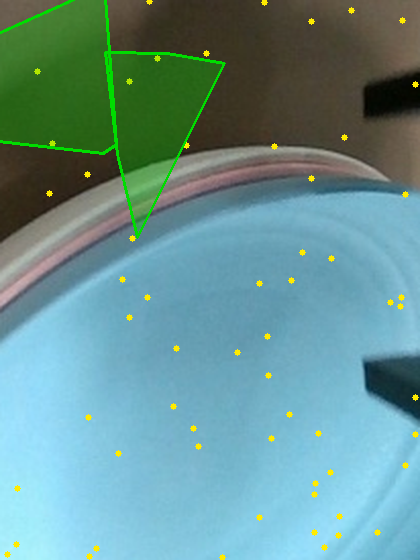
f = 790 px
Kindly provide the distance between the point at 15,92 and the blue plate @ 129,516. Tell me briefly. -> About 13.1 cm apart.
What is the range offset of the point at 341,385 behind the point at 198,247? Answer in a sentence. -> My estimate is 7.7 cm.
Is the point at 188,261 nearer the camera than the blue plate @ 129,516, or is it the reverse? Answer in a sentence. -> The point at 188,261 sits closer.
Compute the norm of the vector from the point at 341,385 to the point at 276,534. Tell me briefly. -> 6.0 cm
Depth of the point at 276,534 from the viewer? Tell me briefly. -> About 28.3 cm from the camera.
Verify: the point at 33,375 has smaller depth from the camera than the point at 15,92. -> no
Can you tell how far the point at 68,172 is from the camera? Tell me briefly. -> About 17.4 cm from the camera.
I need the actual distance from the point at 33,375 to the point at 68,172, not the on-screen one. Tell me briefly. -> Straight line: 4.6 cm.
